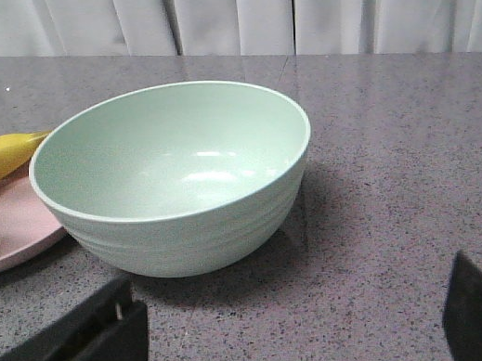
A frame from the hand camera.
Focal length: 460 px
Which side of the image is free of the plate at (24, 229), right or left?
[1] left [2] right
[2]

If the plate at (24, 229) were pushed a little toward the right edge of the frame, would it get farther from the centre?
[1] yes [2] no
[2]

